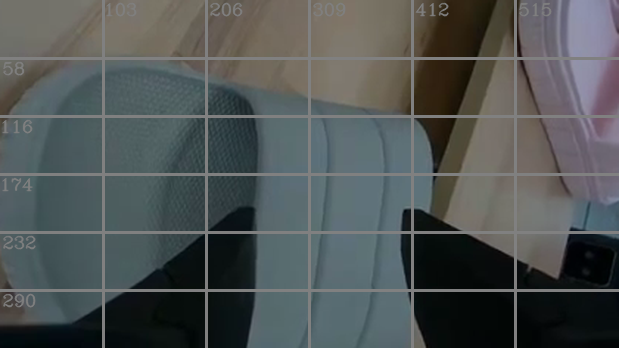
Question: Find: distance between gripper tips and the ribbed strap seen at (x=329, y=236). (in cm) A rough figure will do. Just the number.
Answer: 4

